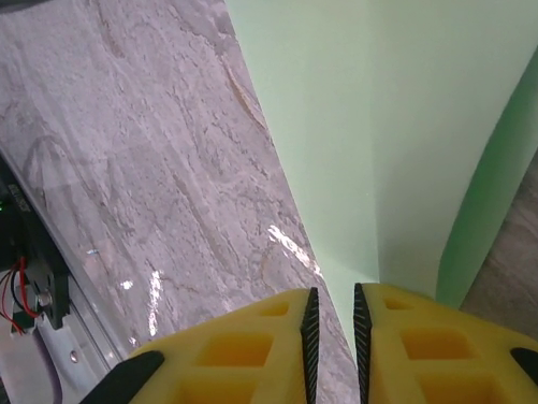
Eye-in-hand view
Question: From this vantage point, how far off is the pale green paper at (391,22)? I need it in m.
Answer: 0.088 metres

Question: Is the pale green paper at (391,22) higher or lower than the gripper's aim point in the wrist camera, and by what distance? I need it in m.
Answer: up 0.058 metres

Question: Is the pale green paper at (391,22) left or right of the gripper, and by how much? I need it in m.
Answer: right 0.011 metres

